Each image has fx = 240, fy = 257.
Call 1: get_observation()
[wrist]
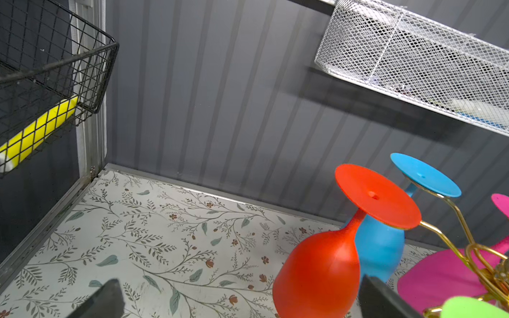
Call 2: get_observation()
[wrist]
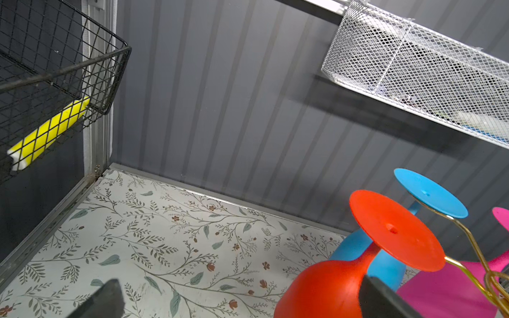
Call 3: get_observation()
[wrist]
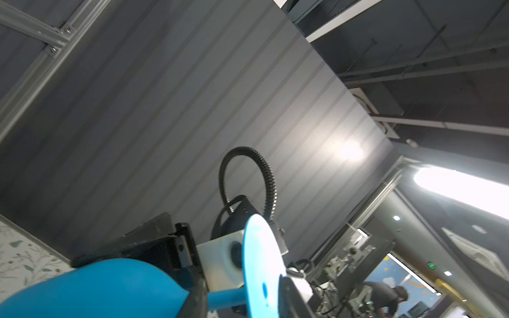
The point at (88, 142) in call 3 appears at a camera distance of 26.7 inches.
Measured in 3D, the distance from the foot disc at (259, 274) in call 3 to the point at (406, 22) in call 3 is 140.9 inches.
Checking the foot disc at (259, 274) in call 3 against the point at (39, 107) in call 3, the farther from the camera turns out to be the point at (39, 107) in call 3.
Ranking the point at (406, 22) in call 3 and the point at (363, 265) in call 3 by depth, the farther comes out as the point at (406, 22) in call 3.
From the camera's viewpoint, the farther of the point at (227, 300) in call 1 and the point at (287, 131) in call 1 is the point at (287, 131) in call 1.
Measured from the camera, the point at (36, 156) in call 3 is 25.9 inches away.
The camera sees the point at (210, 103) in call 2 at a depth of 21.2 inches.
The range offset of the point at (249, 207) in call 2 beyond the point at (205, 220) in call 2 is 3.2 inches.
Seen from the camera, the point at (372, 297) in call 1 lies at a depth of 3.6 inches.
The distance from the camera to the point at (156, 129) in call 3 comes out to 27.9 inches.
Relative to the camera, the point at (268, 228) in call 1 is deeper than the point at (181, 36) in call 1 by 4.5 inches.
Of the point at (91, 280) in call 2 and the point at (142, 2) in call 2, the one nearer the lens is the point at (91, 280) in call 2.
